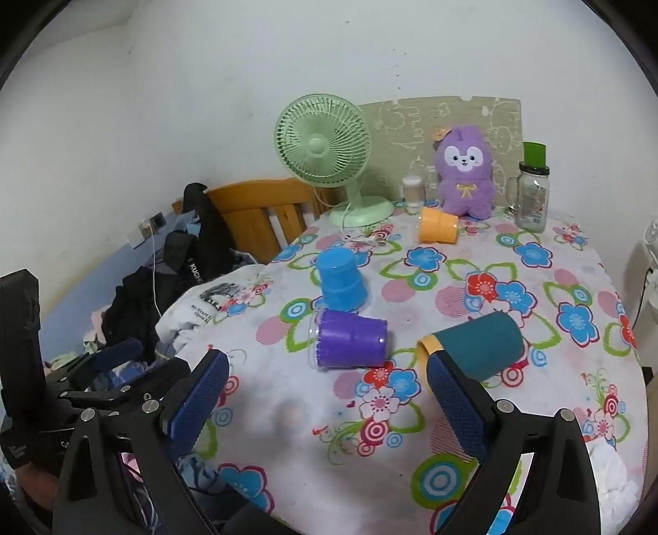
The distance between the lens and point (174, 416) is 63 millimetres.
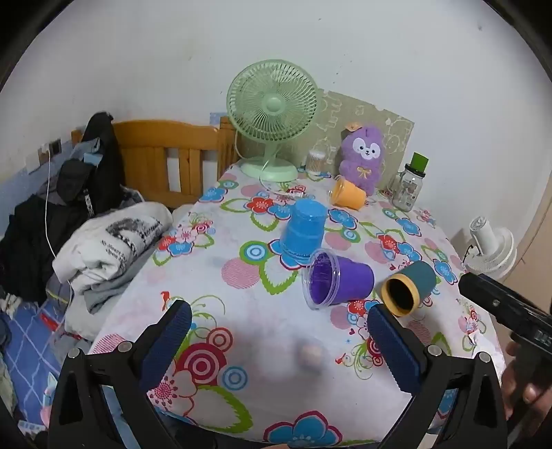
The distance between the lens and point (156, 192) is 797 millimetres.
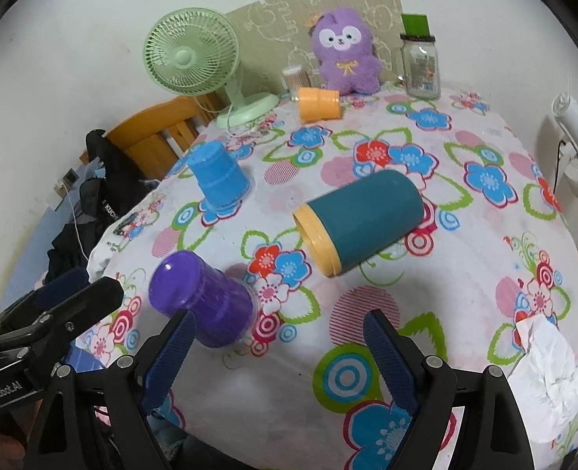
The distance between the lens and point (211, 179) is 289 millimetres.
